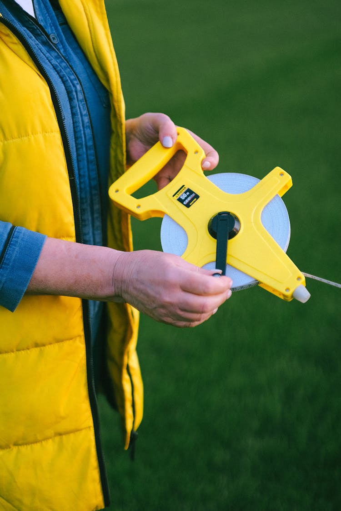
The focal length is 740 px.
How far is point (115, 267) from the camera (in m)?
0.813
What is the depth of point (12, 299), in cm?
79.3
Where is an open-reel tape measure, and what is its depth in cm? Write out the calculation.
Pixel: (218, 218)
Edges: (133, 164), (308, 293)
Span in the image = √((308 − 133)² + (293 − 164)²) = 217 px
Real span ≈ 26.4 cm
Depth = focal length × real span / span in the image = 740 × 26.4 / 217 = 90.0 cm
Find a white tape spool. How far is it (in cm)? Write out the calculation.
Pixel: (268, 220)
Edges: (161, 245), (287, 211)
Span in the image = √((287 − 161)² + (245 − 211)²) = 131 px
Real span ≈ 15.8 cm
Depth = focal length × real span / span in the image = 740 × 15.8 / 131 = 89.3 cm
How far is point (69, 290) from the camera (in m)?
0.809
